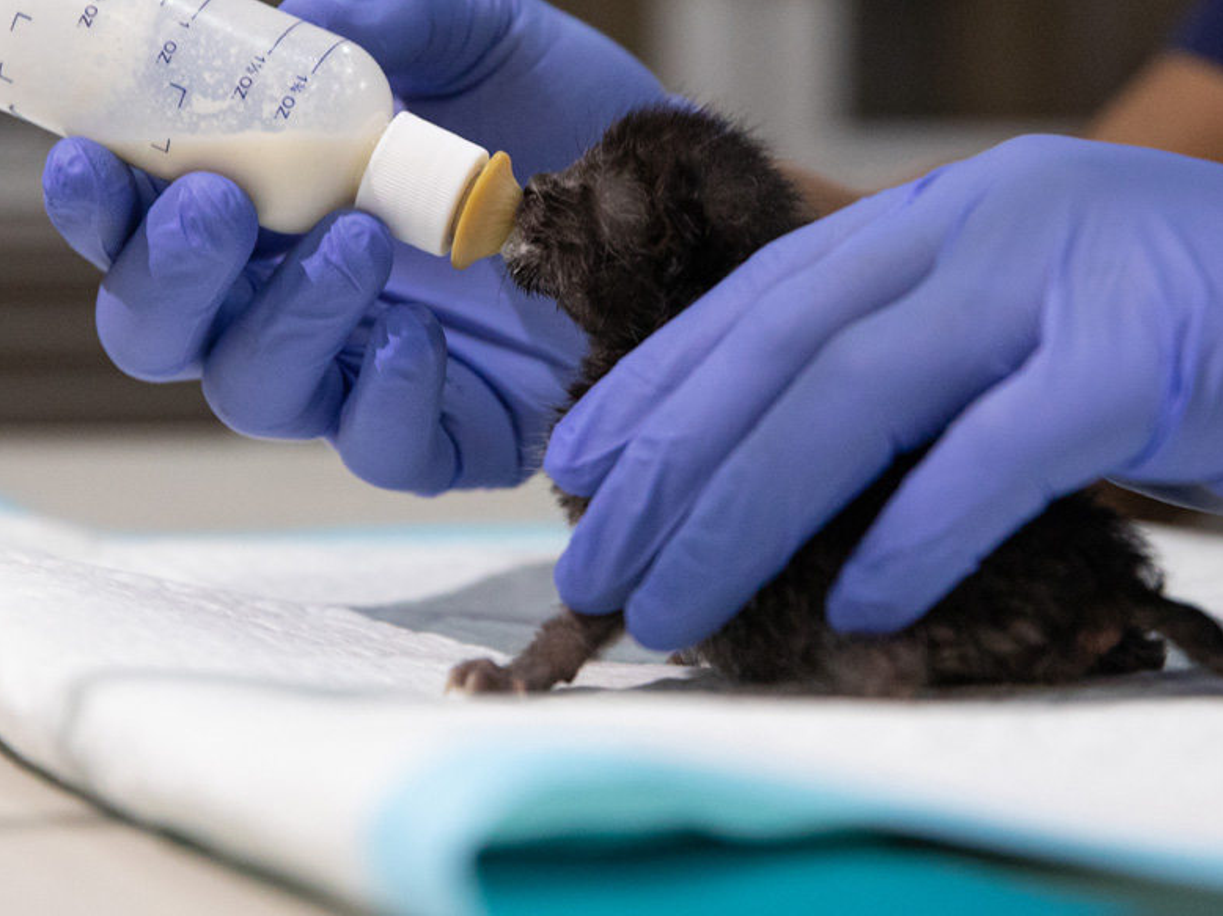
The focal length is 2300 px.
Prompt: The white bottle cap — how wide is it in reality? I need it in cm.
Response: 2.4 cm

Prompt: What's the range from the camera to the feeding bottle at <222, 93>? I need it in cm.
Response: 44.0 cm

Prompt: How far is the white bottle cap at <418, 181> to the feeding bottle at <222, 93>? I need it in cm.
Response: 4.2 cm

